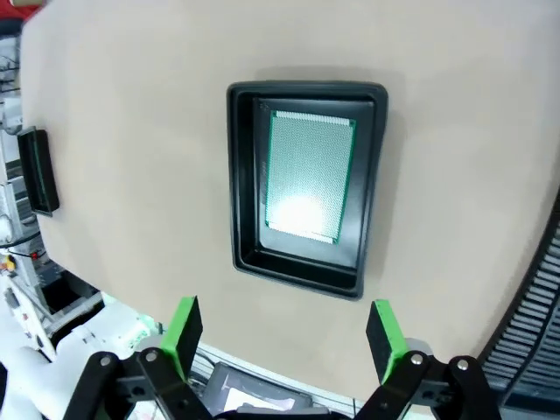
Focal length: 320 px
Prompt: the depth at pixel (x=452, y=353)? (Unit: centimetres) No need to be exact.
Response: 28 cm

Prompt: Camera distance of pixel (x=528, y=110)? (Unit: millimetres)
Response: 188 mm

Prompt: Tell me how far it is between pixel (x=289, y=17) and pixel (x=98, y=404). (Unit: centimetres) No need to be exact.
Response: 30 cm

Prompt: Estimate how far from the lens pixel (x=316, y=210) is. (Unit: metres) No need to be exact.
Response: 0.30 m

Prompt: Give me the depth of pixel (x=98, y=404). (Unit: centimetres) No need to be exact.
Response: 7 cm

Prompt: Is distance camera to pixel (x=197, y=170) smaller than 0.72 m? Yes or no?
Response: yes

